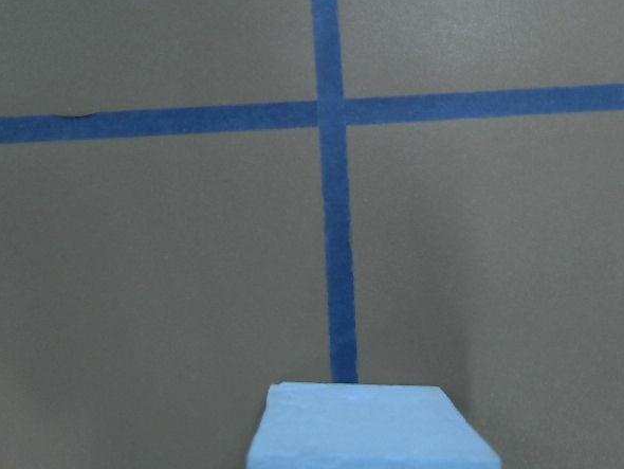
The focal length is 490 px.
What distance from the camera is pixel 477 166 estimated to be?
0.606ft

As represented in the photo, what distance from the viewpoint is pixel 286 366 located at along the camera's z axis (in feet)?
0.61

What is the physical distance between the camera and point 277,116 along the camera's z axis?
0.616 feet

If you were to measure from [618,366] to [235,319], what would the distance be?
0.15 m

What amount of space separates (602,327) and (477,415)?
5.8cm

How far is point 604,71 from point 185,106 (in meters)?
0.16

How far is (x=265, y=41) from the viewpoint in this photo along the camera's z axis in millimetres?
188

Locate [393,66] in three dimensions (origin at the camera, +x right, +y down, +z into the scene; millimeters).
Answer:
(32, -65, 187)

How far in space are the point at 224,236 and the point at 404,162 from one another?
0.07 m

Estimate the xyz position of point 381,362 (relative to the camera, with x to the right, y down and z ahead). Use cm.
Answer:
(2.6, 4.9, 18.6)

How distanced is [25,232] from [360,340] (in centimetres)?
13.6

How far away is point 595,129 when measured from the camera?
0.602 feet

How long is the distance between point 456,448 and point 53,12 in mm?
208

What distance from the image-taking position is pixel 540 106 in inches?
7.26

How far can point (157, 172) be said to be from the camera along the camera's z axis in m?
0.19

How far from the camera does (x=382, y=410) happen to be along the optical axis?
0.14m

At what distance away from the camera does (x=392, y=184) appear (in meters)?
0.19

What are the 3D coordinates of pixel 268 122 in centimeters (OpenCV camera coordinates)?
(-1.7, -4.3, 18.8)
